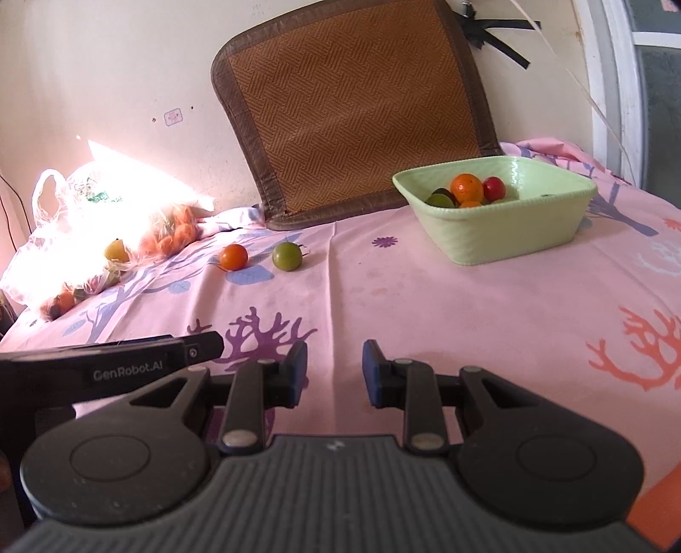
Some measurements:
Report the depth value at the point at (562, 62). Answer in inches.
Approx. 14.1 inches
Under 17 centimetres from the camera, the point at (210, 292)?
No
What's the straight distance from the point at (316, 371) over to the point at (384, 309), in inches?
Approx. 2.7 inches
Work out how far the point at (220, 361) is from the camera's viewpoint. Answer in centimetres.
Approx. 20.9 centimetres
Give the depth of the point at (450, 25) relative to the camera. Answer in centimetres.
Approx. 34.2 centimetres
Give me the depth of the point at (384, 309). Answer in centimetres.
Approx. 22.0 centimetres
